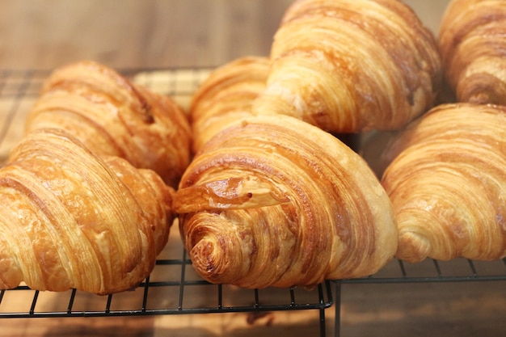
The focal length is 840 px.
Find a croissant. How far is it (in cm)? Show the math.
Position in the image: (282, 207)
Opposite edges: (177, 192), (394, 223)
Apparent size = sqrt((394 - 177)^2 + (223 - 192)^2) = 219 px
Physical size ≈ 11.0 cm
Distance = focal length * physical size / apparent size = 840 * 11.0 / 219 = 42.2 cm
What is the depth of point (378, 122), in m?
0.49
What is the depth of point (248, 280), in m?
0.43
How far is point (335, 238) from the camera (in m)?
0.42
